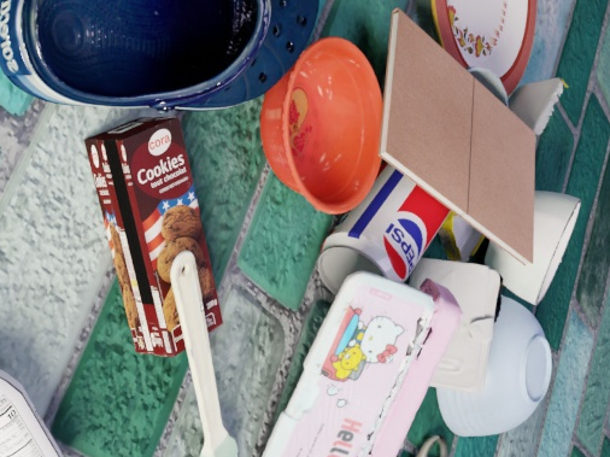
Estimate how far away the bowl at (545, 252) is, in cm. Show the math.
Edge pixels: (567, 194), (516, 296)
Real span ≈ 11.5 cm
Apparent span = sqrt((567 - 516)^2 + (296 - 194)^2) = 114 px
Focal length ≈ 1110 px
Depth = focal length * real span / apparent span = 1110 * 11.5 / 114 = 112.0 cm
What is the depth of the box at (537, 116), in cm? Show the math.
Edge pixels: (501, 78), (466, 261)
Real span ≈ 18.3 cm
Apparent span = sqrt((501 - 466)^2 + (261 - 78)^2) = 186 px
Depth = focal length * real span / apparent span = 1110 * 18.3 / 186 = 109.2 cm
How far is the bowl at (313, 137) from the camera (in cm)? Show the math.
Edge pixels: (326, 37), (326, 214)
Real span ≈ 13.2 cm
Apparent span = 214 - 37 = 177 px
Depth = focal length * real span / apparent span = 1110 * 13.2 / 177 = 82.8 cm
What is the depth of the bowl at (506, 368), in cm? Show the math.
Edge pixels: (534, 315), (452, 432)
Real span ≈ 14.1 cm
Apparent span = sqrt((534 - 452)^2 + (432 - 315)^2) = 143 px
Depth = focal length * real span / apparent span = 1110 * 14.1 / 143 = 109.4 cm
